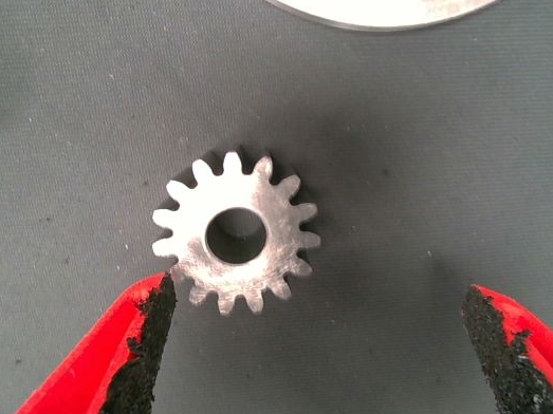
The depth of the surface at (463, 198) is 12.6 centimetres.
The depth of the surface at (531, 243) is 13.1 centimetres.
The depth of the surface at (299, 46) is 11.4 centimetres.
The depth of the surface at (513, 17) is 11.5 centimetres.
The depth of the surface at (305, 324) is 13.3 centimetres.
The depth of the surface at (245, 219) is 12.0 centimetres.
